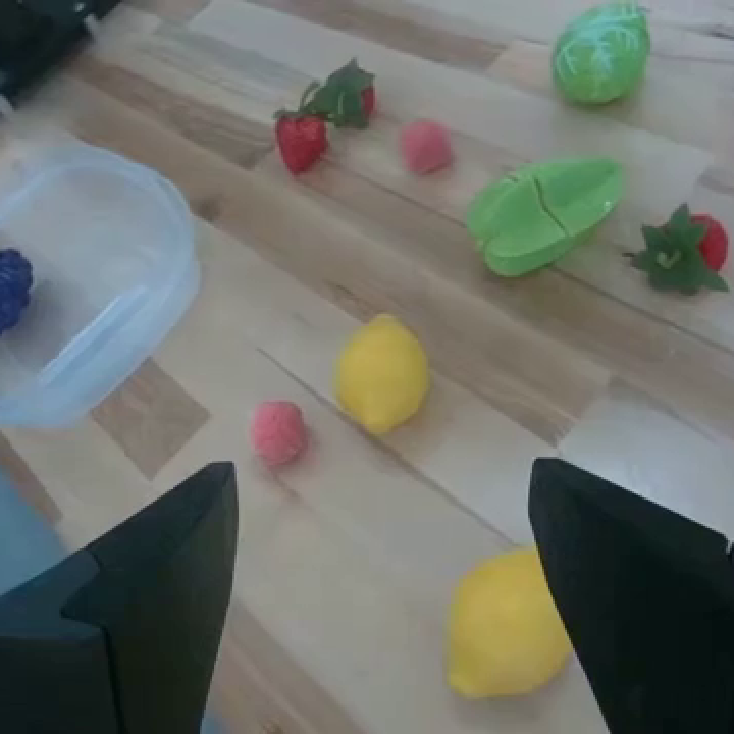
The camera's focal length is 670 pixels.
**Along the approach vector, what's the offset from the TCP to the green cabbage-like ball?
a. 27.7cm
b. 13.3cm
c. 6.4cm
d. 3.0cm**
a. 27.7cm

**How far should I advance the hand so its fingertips are level with the yellow lemon at (508, 641)?
a. 17.5cm
b. 8.0cm**
b. 8.0cm

**In the image from the wrist camera, what shift lines the gripper up on the green cabbage-like ball?
a. left 13.1cm / up 9.1cm
b. left 13.1cm / down 9.1cm
c. right 13.1cm / up 9.1cm
d. right 13.1cm / down 9.1cm**
c. right 13.1cm / up 9.1cm

**To grab the green pod at (545, 204), do I steer left or right?
a. right
b. left**
a. right

**The gripper must shift which way to line up with the yellow lemon at (508, 641), left or right?
a. left
b. right**
b. right

**How far do the arm's fingertips sit from the strawberry at (684, 255)?
a. 23.2cm
b. 50.2cm**
a. 23.2cm

**Give the along-axis distance from the fingertip plane to the green pod at (545, 204).
a. 21.5cm
b. 3.3cm
c. 11.5cm
d. 6.2cm**
a. 21.5cm

**The yellow lemon at (508, 641): how far above or below the gripper axis, as the wrist camera sees it?
a. up 10.7cm
b. down 10.7cm**
b. down 10.7cm

